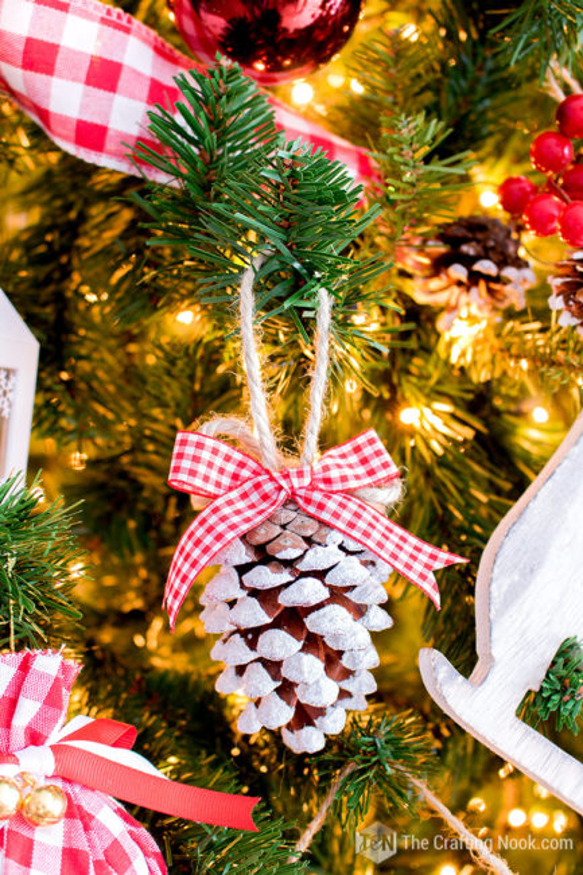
(1) Estimate the true distance between the artificial pine branch at (x=261, y=213) and the natural brown pinecone at (x=298, y=626). [inches] Return JSON.
Solution: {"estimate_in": 4.3}
(2) The artificial pine branch at (x=261, y=213) — how wide is it in reality in inches? Return JSON.
Solution: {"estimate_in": 2.4}
(3) Planning a pinch grasp on the natural brown pinecone at (x=298, y=626): how wide is it in inches? Return JSON.
Solution: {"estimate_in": 1.9}
